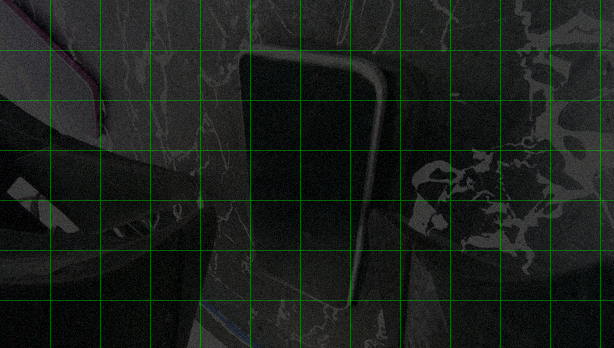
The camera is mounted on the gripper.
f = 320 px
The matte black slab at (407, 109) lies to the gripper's right.
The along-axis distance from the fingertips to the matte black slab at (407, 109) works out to 1.5 cm.
